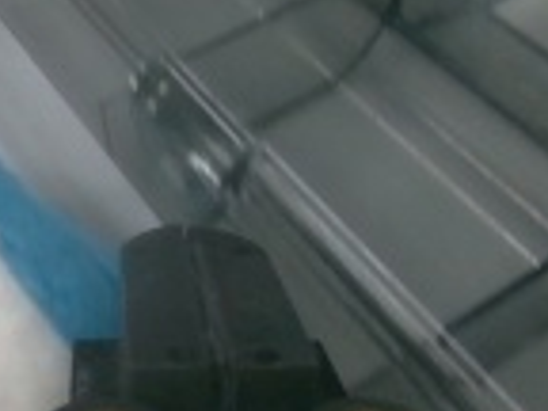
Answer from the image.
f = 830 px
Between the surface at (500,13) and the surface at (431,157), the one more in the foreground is the surface at (431,157).
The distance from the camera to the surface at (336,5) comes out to 0.167 m.
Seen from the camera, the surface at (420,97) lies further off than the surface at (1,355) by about 0.072 m.
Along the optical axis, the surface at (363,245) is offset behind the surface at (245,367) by 0.069 m.
